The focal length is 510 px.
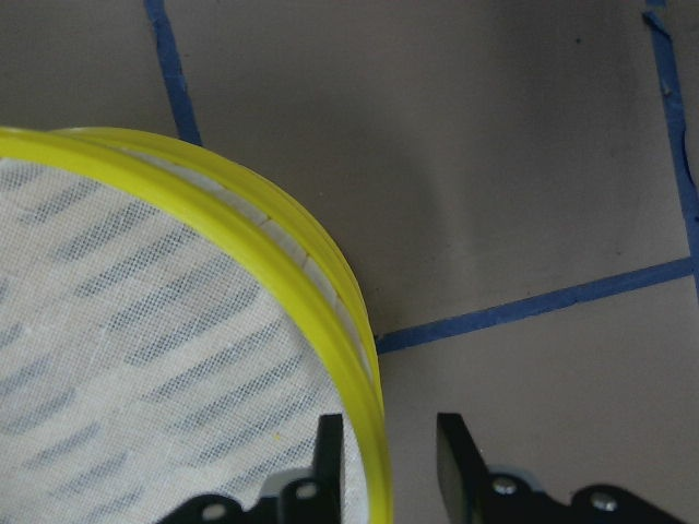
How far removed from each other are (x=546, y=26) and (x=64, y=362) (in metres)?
0.261

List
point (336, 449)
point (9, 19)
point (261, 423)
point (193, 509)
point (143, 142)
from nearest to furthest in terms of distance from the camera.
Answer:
point (193, 509)
point (336, 449)
point (143, 142)
point (261, 423)
point (9, 19)

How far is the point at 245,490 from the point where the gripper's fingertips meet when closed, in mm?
71

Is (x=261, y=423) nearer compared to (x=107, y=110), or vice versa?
(x=261, y=423)

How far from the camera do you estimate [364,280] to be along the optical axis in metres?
0.260

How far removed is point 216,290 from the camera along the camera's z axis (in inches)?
7.01

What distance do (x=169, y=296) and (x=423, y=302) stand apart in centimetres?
13.2

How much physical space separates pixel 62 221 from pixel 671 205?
0.280 m

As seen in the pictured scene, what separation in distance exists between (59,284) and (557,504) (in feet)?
0.550

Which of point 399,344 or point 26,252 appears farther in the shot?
point 399,344

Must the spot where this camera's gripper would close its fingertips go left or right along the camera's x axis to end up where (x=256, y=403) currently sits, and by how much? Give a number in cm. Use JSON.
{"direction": "left", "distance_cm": 4.7}

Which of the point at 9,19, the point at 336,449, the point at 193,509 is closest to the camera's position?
the point at 193,509

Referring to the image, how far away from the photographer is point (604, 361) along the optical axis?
0.272m

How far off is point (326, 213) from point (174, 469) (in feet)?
0.436

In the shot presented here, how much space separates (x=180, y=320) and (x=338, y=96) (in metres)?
0.134

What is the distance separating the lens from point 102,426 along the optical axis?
189 millimetres

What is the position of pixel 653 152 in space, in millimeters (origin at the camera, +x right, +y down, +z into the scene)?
(155, -57, 260)

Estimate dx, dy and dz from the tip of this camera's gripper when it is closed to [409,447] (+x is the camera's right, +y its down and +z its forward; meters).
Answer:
(0.019, 0.042, 0.112)

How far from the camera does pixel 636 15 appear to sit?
0.827 ft

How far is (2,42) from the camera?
0.240 metres

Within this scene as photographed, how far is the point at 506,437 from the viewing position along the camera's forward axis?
274 mm

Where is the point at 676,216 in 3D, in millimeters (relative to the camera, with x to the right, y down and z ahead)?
(170, -24, 265)

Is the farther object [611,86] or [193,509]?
[611,86]

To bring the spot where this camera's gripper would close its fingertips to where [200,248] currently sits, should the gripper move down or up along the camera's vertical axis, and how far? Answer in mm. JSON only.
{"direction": "up", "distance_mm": 62}

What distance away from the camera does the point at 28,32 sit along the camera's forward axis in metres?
0.240

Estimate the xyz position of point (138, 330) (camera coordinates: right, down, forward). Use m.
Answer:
(-0.077, 0.025, 0.183)

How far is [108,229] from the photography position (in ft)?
0.568
